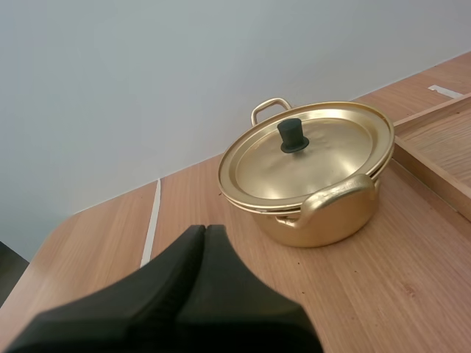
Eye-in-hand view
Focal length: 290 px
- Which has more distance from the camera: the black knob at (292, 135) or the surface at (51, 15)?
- the surface at (51, 15)
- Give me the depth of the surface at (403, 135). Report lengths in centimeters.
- 34.1 centimeters
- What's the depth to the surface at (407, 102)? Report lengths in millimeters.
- 415 millimeters
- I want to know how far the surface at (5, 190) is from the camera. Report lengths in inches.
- 19.4 inches
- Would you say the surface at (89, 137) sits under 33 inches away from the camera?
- yes
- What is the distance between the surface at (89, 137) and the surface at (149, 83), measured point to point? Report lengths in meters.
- 0.138 meters
